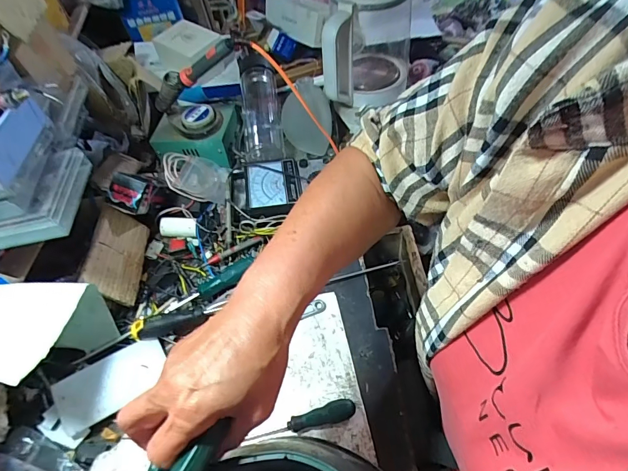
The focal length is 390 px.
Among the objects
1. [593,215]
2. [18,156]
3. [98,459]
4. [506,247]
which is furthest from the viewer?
[98,459]

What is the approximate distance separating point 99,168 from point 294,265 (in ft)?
1.694

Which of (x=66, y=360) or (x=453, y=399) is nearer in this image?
(x=453, y=399)

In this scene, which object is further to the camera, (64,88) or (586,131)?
(64,88)

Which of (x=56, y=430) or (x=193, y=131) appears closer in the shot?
(x=56, y=430)

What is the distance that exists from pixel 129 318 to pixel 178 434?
0.363 m

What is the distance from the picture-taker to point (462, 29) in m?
0.865

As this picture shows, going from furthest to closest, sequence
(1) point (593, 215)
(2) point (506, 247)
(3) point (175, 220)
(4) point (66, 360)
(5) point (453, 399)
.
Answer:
(3) point (175, 220), (4) point (66, 360), (5) point (453, 399), (2) point (506, 247), (1) point (593, 215)

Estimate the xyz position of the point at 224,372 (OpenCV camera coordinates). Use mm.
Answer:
(-61, 93, 266)

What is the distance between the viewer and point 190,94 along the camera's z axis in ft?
2.358

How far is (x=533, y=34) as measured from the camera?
22.3 cm

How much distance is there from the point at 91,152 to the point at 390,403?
0.562 meters

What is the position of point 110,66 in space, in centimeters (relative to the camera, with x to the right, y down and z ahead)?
(-36.9, -30.5, 71.1)

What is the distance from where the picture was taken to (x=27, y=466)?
462mm

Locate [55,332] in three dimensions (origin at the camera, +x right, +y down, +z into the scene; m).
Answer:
(-0.276, 0.104, 0.420)

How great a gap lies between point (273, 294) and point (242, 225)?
1.112 feet

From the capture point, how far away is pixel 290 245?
31.7 centimetres

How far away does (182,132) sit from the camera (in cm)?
67.2

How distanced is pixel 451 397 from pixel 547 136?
0.207m

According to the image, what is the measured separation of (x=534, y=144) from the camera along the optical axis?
0.627 feet

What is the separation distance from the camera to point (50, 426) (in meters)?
0.492

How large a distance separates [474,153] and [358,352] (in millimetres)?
335

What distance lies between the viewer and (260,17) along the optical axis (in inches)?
31.80
